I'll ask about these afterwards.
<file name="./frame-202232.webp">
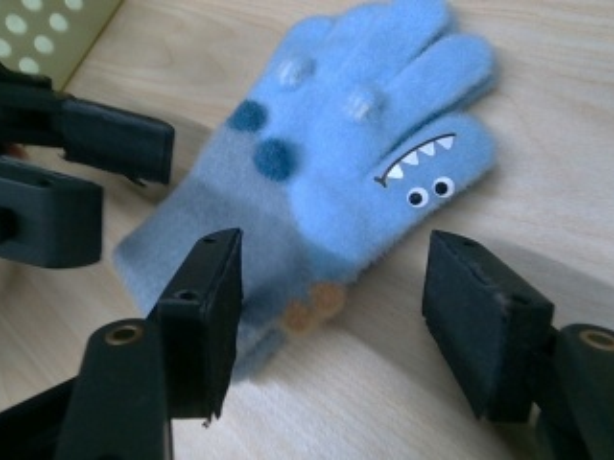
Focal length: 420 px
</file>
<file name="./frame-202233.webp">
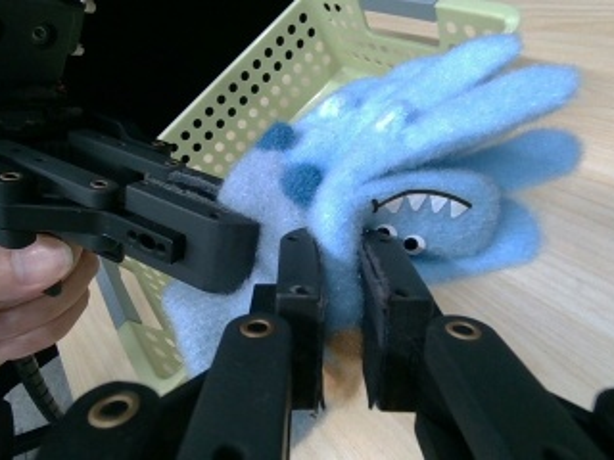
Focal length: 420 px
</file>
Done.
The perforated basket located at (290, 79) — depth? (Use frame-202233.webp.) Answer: 39.5 cm.
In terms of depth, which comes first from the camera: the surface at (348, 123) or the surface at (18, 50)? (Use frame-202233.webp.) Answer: The surface at (348, 123).
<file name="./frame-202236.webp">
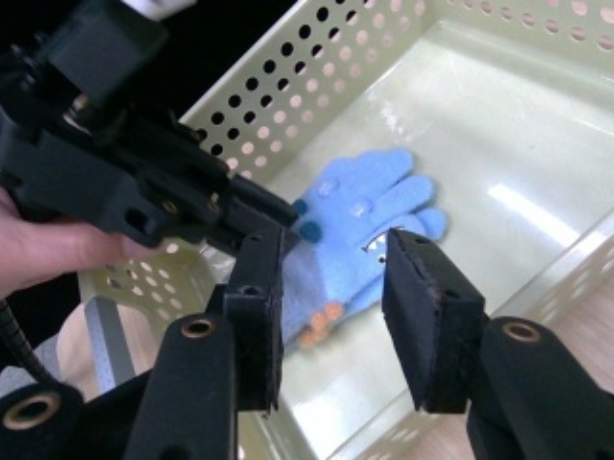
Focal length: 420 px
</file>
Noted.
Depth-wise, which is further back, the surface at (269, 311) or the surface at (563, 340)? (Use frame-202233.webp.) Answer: The surface at (563, 340).
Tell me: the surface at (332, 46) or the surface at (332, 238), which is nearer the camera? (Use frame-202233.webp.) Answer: The surface at (332, 238).
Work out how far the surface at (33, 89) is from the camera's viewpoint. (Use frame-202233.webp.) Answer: 16.3 cm.
